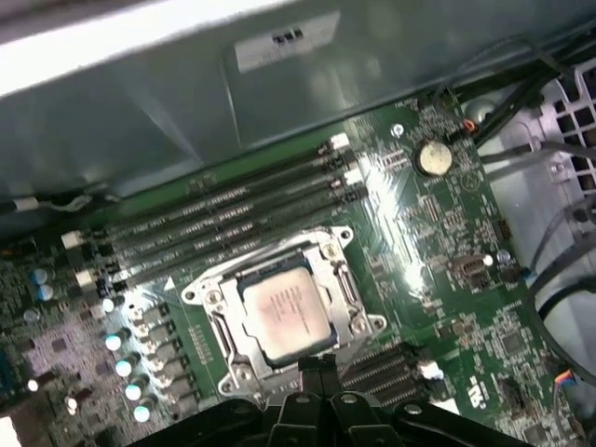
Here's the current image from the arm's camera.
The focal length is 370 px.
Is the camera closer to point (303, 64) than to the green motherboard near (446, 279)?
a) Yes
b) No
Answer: a
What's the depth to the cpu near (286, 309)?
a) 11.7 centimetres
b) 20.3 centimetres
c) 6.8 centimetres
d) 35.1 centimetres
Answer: b
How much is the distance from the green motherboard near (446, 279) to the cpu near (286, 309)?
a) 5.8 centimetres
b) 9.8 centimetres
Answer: b
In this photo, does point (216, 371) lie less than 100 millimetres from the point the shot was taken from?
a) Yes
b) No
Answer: b
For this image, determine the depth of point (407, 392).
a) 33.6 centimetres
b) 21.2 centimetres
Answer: b
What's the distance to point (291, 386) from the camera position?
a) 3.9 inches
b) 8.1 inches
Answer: b
